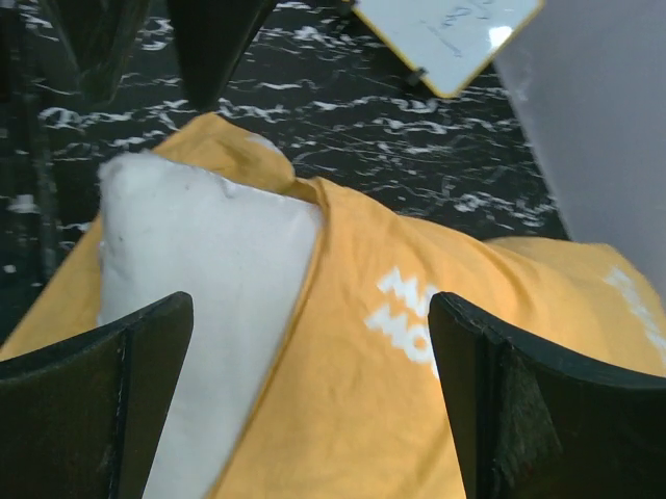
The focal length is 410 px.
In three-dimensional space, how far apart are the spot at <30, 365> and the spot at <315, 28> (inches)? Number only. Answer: 25.2
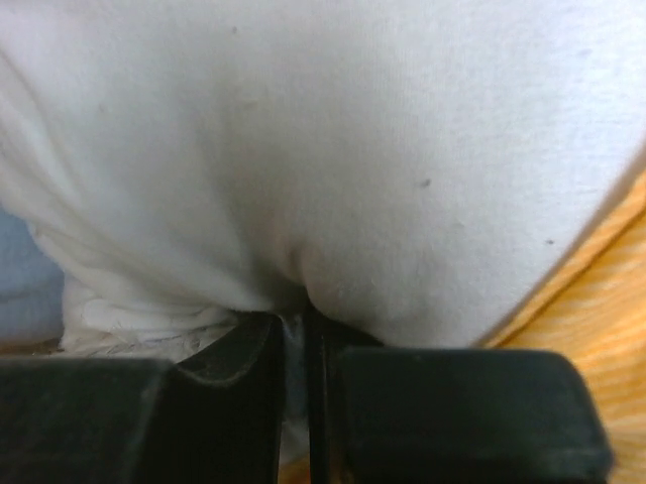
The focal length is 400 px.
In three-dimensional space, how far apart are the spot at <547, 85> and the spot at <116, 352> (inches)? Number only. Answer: 5.4
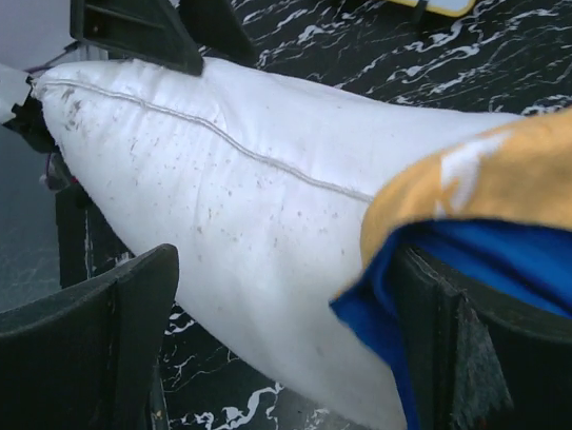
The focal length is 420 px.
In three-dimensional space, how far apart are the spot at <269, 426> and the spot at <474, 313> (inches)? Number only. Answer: 16.2
